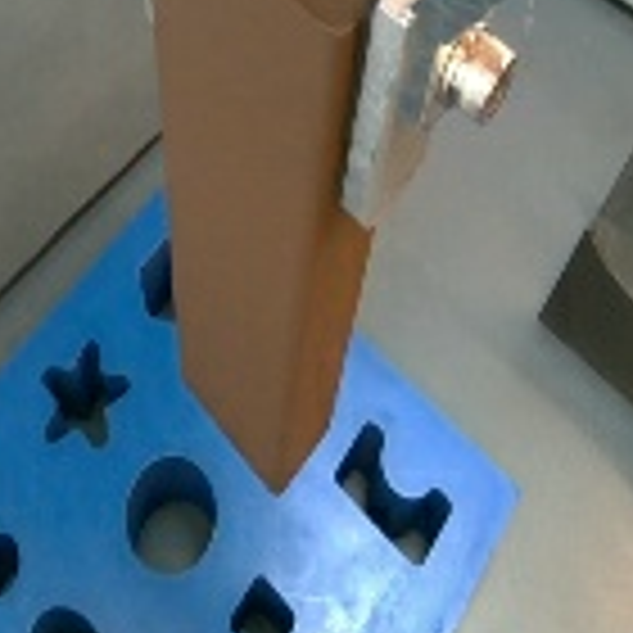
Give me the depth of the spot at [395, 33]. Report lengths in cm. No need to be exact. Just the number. 11
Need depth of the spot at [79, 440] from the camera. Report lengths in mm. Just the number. 347
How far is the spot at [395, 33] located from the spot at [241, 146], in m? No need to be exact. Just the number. 0.04
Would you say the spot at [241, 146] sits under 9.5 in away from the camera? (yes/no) yes
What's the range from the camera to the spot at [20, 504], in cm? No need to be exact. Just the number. 33
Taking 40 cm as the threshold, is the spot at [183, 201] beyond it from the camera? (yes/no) no
